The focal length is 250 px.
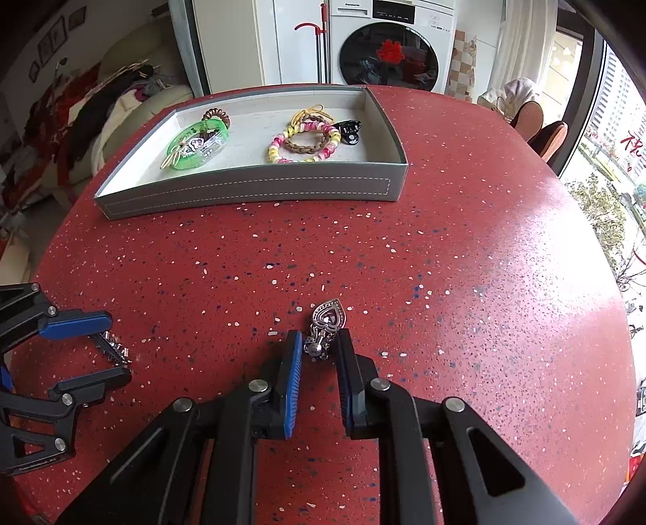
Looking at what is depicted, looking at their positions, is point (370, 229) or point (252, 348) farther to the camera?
point (370, 229)

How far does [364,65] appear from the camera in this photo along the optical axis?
0.86m

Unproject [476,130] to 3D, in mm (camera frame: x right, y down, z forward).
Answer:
(249, -226, 277)

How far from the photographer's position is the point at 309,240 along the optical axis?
0.17 metres

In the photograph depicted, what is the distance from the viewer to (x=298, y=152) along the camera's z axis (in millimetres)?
216

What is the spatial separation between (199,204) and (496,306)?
24.0cm

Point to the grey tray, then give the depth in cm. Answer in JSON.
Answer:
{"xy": [250, 194], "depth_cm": 17.9}

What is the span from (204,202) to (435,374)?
0.677 feet

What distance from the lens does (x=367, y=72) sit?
89.6cm

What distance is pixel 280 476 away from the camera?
9.2cm

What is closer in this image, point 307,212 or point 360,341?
point 360,341

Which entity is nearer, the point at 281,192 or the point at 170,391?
the point at 170,391

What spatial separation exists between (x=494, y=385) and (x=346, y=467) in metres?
0.10

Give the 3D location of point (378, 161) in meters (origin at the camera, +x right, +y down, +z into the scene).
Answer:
(0.057, -0.105, 0.205)

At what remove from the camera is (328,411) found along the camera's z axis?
110 millimetres

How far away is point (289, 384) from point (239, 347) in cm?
5.9

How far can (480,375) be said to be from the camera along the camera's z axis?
4.43 inches

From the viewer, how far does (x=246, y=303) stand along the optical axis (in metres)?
0.14

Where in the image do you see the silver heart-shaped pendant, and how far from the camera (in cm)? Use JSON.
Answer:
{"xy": [325, 327], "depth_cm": 13.0}
